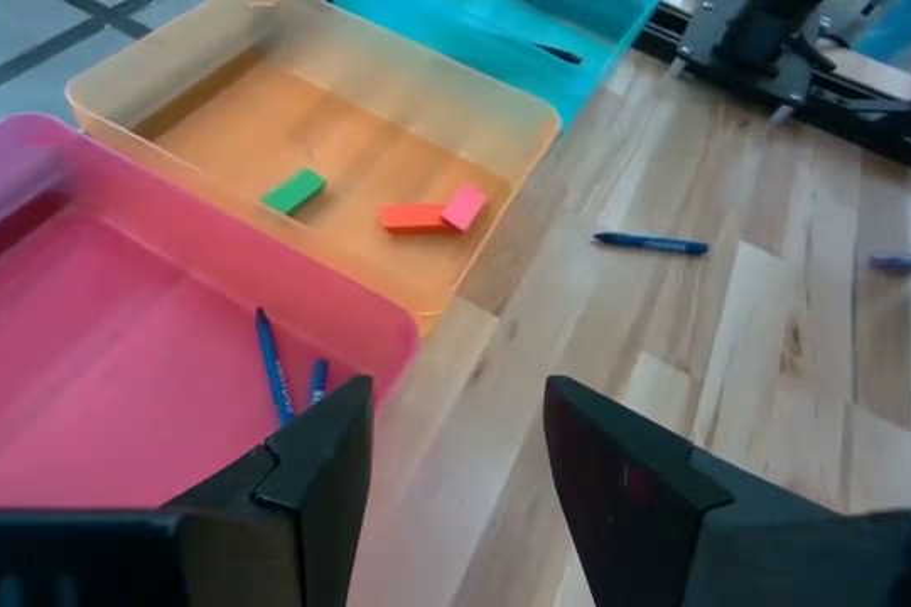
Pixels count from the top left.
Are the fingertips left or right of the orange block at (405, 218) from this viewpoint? right
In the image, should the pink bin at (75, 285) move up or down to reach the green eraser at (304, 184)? up
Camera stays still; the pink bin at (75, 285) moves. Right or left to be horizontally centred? right
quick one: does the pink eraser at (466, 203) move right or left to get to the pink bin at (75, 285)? left
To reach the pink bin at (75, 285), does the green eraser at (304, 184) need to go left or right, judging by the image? left
